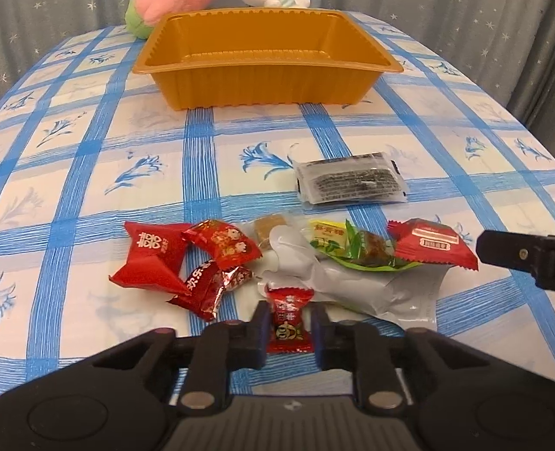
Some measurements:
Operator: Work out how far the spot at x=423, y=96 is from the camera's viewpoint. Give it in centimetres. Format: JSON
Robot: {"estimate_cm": 37.8}
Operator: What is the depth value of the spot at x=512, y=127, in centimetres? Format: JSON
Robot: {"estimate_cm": 35.7}
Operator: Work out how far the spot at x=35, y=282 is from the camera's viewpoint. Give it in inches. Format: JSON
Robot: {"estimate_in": 7.0}
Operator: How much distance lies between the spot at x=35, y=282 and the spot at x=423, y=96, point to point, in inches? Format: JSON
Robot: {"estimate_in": 18.6}
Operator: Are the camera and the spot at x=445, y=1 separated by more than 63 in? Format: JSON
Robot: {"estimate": false}
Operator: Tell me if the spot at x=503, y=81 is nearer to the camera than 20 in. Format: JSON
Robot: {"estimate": false}
